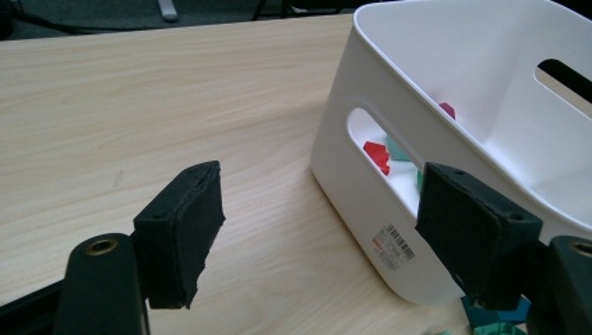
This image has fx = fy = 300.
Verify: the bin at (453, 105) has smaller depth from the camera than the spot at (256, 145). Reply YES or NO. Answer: NO
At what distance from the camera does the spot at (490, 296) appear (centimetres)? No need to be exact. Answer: Approx. 7 cm
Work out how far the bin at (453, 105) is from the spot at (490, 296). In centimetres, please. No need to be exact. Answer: Approx. 34 cm
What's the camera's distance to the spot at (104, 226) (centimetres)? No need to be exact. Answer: Approx. 22 cm
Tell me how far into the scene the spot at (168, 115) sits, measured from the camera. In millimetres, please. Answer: Approx. 303 mm
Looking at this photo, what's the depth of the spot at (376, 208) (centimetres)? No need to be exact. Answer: Approx. 21 cm
